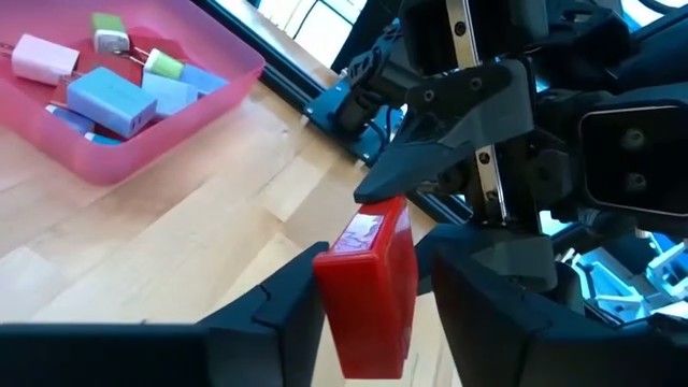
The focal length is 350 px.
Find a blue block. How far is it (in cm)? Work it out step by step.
Pixel: (105, 98)
Edge pixels: (99, 123), (123, 78)
Size in the image = √((123 − 99)² + (123 − 78)²) = 51 px
Actual size ≈ 4.9 cm
Distance = focal length × actual size ÷ size in the image = 350 × 4.9 ÷ 51 = 33.6 cm
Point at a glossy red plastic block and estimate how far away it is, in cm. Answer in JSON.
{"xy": [367, 269], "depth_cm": 7.8}
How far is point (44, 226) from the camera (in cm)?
27.5
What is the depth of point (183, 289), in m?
0.30
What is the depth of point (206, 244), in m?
0.34
